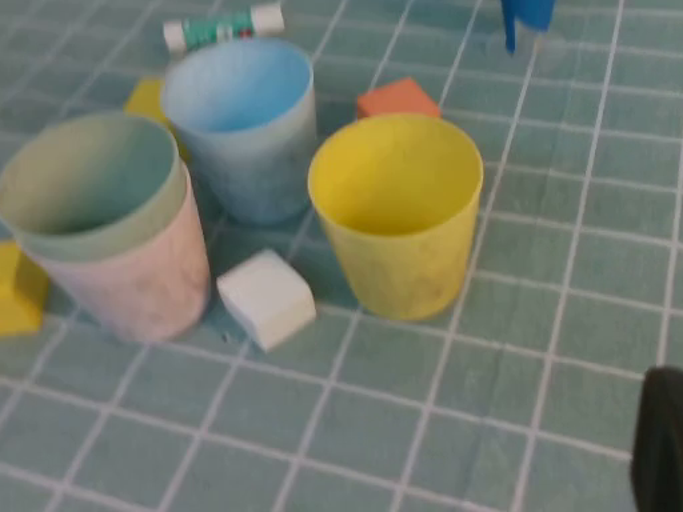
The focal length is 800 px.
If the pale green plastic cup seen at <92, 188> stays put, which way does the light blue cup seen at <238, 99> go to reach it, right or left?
Left
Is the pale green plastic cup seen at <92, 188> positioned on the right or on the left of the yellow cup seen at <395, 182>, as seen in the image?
Left
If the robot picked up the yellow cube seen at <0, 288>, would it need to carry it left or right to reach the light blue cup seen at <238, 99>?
Right
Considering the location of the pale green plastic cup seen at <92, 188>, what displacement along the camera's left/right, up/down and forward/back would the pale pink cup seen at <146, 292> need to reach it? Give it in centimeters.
3.2 cm left, 4.9 cm up and 2.1 cm forward
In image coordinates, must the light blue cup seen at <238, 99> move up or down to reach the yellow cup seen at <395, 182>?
Down
